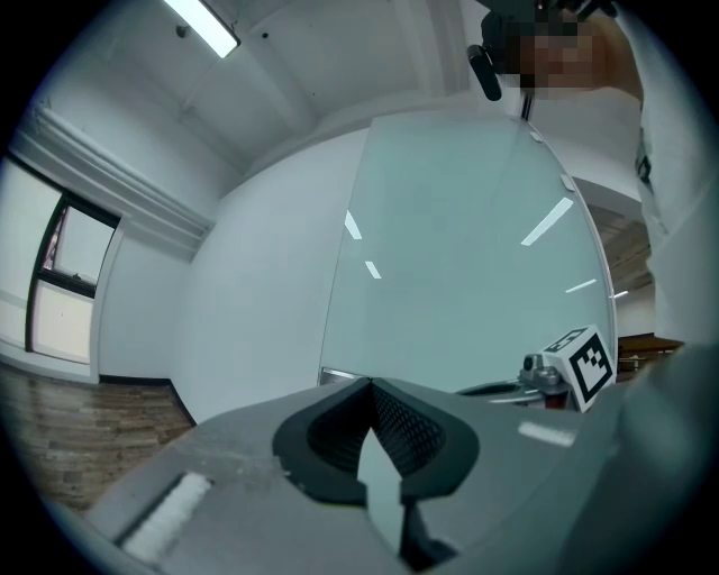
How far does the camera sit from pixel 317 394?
0.265 feet
